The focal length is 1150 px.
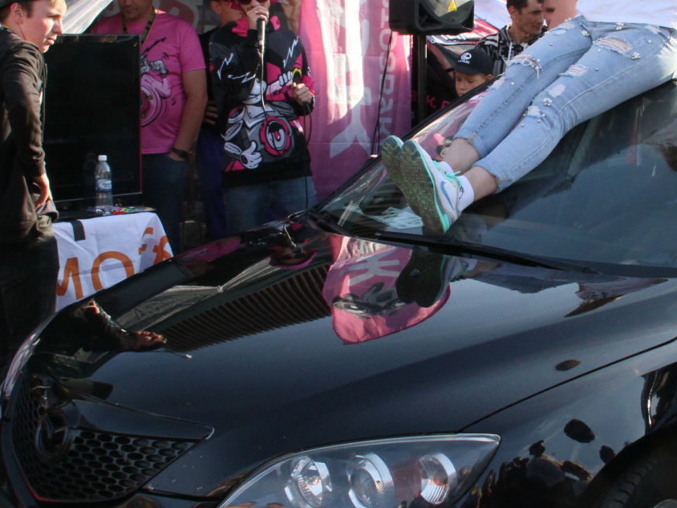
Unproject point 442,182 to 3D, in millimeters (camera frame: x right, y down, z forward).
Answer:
(285, -195, 3134)

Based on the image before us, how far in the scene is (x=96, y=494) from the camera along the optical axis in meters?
2.44

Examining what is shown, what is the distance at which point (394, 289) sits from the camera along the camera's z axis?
2787 millimetres

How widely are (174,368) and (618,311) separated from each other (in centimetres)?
98

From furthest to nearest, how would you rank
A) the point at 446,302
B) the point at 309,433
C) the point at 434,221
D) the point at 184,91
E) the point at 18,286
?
the point at 184,91 → the point at 18,286 → the point at 434,221 → the point at 446,302 → the point at 309,433

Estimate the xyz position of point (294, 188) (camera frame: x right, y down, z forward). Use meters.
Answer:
(-0.23, -0.35, 6.19)

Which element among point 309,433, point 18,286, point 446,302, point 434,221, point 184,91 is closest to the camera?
point 309,433

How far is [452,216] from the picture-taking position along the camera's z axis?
3.15 m

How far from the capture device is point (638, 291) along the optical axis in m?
2.59

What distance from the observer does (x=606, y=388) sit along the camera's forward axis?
231cm

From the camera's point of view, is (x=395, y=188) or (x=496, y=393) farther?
(x=395, y=188)

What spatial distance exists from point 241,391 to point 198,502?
246mm

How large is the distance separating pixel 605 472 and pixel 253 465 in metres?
0.69

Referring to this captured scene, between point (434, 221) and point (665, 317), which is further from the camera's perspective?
point (434, 221)

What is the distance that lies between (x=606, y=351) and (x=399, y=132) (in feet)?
16.6

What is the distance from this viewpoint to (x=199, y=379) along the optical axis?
2481mm

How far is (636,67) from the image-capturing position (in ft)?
11.1

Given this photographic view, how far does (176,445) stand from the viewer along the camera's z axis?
7.70ft

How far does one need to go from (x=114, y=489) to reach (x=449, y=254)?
3.50 feet

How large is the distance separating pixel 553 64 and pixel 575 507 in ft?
6.00

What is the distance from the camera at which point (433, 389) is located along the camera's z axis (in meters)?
2.28

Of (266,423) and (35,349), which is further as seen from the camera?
(35,349)

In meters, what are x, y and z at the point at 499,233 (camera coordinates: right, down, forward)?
(0.43, -0.05, 3.07)
